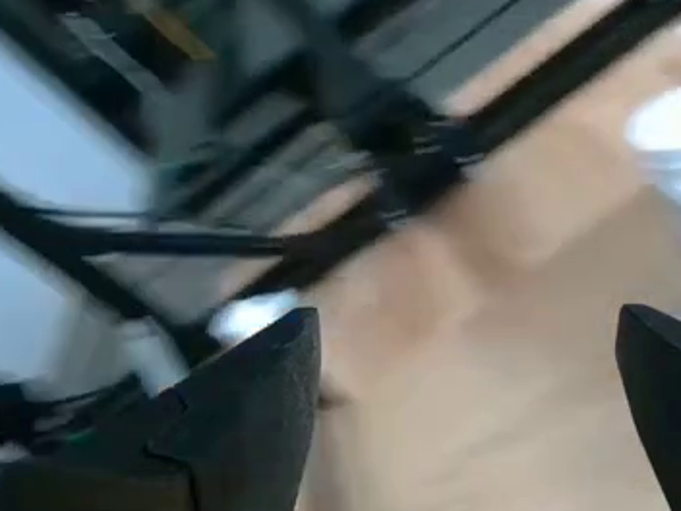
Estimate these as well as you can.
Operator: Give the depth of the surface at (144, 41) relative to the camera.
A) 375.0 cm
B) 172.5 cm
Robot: A
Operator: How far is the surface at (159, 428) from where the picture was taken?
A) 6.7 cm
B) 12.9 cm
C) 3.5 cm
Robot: A
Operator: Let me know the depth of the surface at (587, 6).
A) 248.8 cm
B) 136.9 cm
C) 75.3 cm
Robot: C
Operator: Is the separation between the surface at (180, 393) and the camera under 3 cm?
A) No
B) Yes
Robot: A
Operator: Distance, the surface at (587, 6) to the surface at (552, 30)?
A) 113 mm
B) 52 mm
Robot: B
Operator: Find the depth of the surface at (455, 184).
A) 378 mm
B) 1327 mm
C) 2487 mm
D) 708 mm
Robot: D
